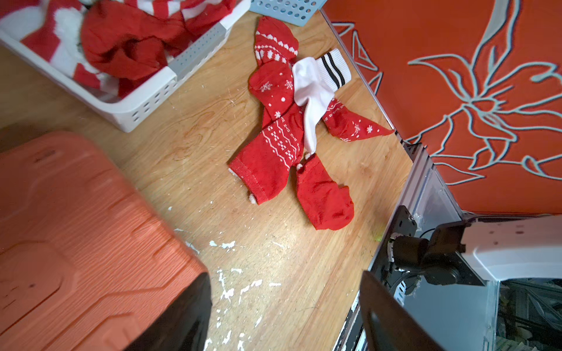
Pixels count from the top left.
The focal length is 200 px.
Is the red patterned sock seen at (326, 202) left or right of the robot hand? Right for the red patterned sock seen at (326, 202).
Along the line the hand is pointing, how far ahead of the fingertips does the red patterned sock seen at (326, 202) lie? It's 8.4 inches.
